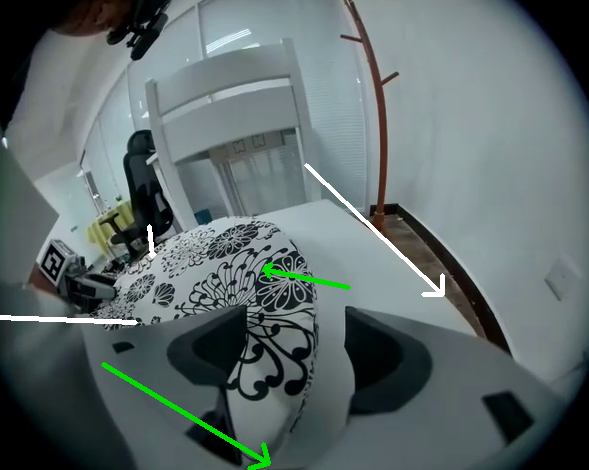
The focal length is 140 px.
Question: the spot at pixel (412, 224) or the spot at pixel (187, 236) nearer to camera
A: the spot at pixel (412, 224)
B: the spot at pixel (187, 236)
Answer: B

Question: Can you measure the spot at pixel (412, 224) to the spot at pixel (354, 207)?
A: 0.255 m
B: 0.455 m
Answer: B

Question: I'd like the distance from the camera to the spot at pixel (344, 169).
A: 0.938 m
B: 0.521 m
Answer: A

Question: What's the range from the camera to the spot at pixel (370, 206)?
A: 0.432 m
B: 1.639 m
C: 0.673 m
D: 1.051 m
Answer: D

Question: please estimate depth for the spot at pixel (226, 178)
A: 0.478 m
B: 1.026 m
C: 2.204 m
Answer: B

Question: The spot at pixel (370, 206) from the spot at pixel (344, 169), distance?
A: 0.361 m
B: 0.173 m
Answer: A

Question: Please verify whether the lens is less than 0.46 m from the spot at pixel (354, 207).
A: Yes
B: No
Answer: B

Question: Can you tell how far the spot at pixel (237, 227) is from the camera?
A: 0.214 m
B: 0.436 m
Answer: A

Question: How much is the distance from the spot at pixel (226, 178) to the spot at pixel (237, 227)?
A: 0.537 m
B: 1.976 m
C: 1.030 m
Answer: C

